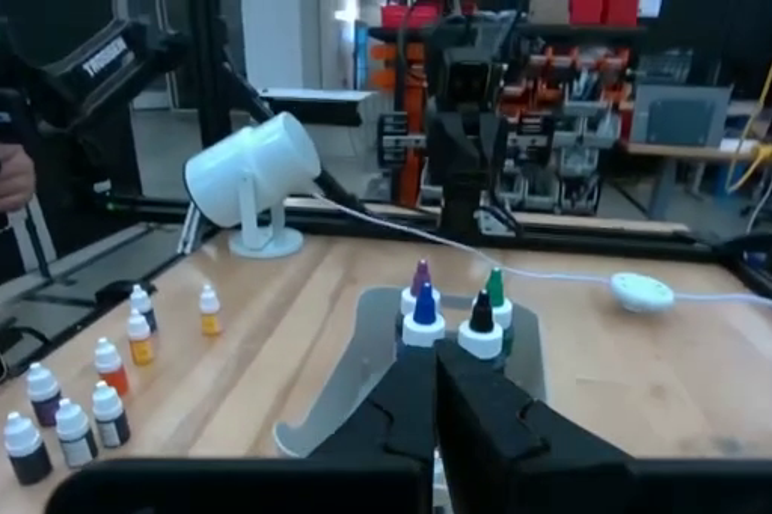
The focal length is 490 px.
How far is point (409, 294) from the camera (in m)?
0.344
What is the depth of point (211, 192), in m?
0.619
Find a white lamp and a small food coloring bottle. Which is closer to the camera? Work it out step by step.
White lamp: at (257, 166), depth ≈ 60.6 cm
Small food coloring bottle: at (109, 367), depth ≈ 37.8 cm
Comparison: 37.8 < 60.6
Closer to the camera: small food coloring bottle
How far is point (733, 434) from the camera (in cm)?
36.4
